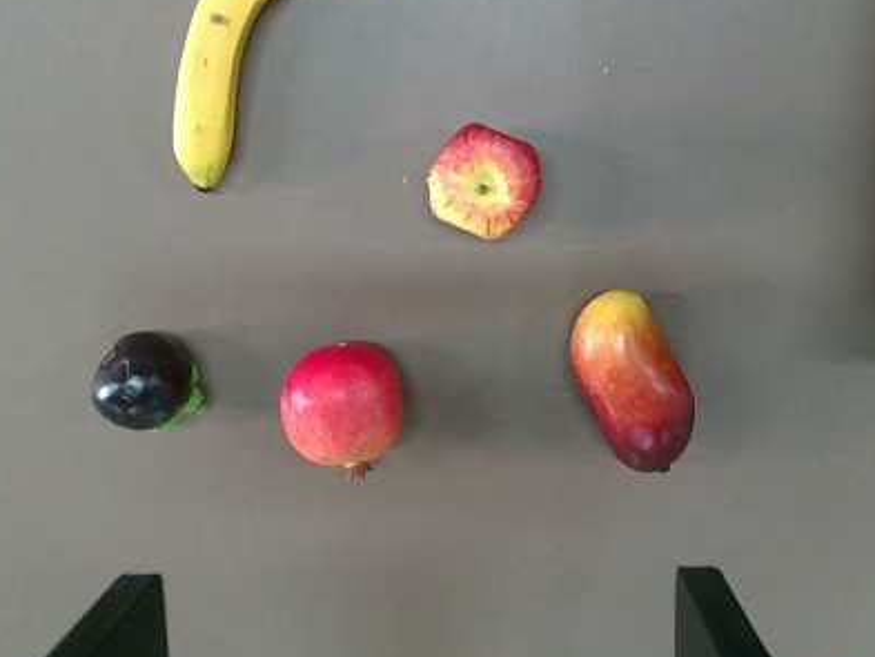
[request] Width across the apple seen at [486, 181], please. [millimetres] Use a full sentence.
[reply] To fit around the apple seen at [486, 181], the fingers should spread 61 mm.
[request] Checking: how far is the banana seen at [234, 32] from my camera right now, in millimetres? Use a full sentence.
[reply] The banana seen at [234, 32] is at a depth of 506 mm.
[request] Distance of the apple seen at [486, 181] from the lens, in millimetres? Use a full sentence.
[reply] The z-distance from the camera to the apple seen at [486, 181] is 496 mm.
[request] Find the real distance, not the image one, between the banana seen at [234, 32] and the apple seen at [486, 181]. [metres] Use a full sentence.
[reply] The banana seen at [234, 32] and the apple seen at [486, 181] sit about 0.173 m from each other.
